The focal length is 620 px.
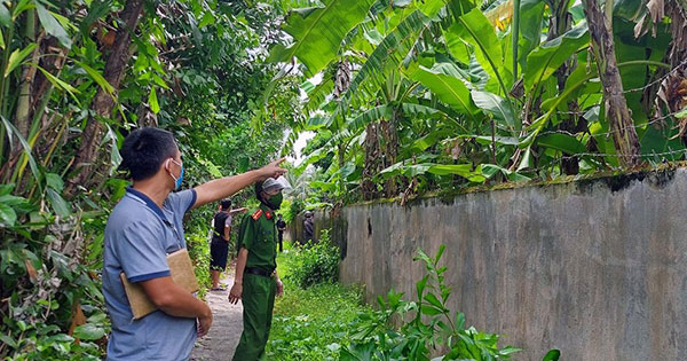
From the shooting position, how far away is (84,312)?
3.45 m

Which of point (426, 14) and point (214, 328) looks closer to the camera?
point (426, 14)

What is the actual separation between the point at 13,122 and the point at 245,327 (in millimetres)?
2909

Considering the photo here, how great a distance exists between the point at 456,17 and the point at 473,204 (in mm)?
1350

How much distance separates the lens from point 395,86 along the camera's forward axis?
7.23 metres

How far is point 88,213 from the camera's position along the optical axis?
329cm

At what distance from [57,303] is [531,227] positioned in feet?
8.75

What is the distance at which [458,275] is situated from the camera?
15.4 ft

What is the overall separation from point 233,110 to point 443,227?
423 cm

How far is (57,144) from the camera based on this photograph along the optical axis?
3.34 metres

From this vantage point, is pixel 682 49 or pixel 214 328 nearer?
pixel 682 49

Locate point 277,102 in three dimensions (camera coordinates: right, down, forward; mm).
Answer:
(-872, -1032, 8180)

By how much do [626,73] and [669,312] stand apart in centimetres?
200

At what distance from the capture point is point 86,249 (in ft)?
12.0

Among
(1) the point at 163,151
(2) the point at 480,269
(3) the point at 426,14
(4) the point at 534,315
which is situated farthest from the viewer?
(3) the point at 426,14

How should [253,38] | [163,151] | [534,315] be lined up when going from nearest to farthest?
[163,151] < [534,315] < [253,38]

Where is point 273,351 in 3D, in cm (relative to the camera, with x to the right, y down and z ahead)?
(-68, 164, 592)

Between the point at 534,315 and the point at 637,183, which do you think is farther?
the point at 534,315

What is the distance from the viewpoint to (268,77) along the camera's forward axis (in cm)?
771

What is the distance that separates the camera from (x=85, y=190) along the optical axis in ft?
11.7

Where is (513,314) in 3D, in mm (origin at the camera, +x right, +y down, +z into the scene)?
(1063, 837, 3857)

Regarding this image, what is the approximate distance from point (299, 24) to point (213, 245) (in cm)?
692

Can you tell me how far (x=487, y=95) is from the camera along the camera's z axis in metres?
4.86
